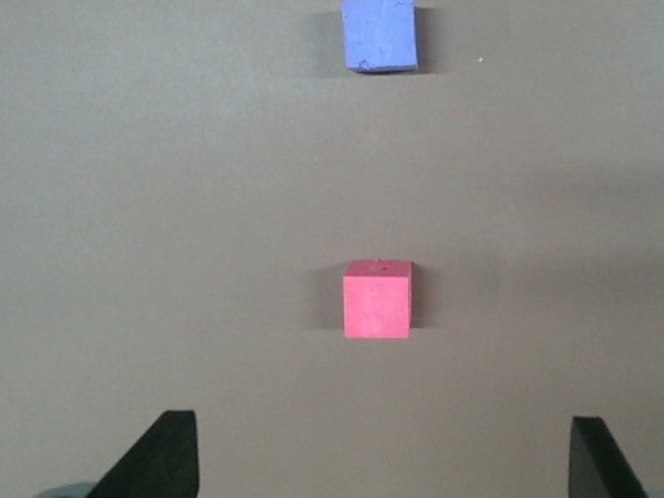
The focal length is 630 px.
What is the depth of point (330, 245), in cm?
63.2
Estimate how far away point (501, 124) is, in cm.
61.0
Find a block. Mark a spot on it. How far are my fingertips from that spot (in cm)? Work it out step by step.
Where the fingertips would meet: at (384, 452), depth ≈ 16.4 cm
Block: at (377, 22), depth ≈ 53.9 cm
Ahead = object depth - fingertip depth = 53.9 - 16.4 = 37.5 cm
Right of the fingertips ≈ -2.9 cm
Down from the fingertips ≈ -22.5 cm
Distance = sqrt(ahead^2 + right^2 + down^2) = sqrt(37.5^2 + (-2.9)^2 + (-22.5)^2) = 43.8 cm
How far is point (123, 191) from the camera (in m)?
0.625
